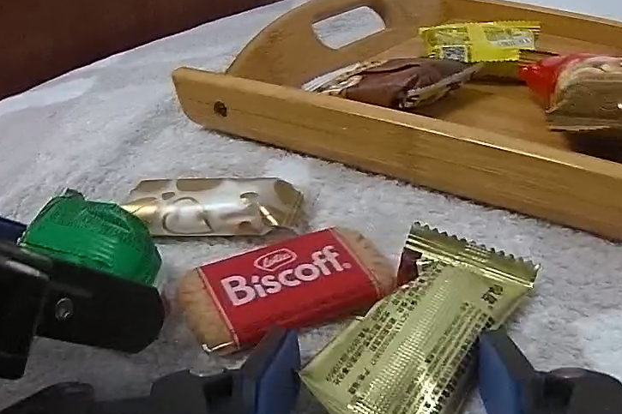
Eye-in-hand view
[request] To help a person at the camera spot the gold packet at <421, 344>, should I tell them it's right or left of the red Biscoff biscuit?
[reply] right
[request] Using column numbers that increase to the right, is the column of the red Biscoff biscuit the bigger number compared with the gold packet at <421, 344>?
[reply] no
